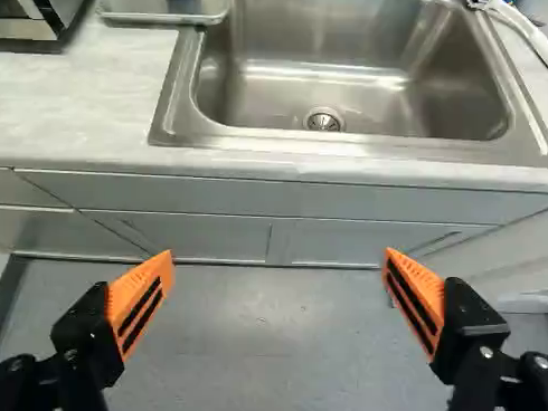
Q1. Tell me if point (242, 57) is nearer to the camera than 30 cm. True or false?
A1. False

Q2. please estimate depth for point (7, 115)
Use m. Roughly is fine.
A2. Approximately 0.38 m

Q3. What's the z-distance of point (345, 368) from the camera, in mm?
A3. Approximately 1043 mm

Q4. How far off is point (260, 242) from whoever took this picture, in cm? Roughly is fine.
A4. Approximately 76 cm

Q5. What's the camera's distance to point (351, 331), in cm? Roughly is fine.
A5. Approximately 109 cm

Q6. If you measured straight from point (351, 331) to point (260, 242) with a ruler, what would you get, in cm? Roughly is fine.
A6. Approximately 63 cm

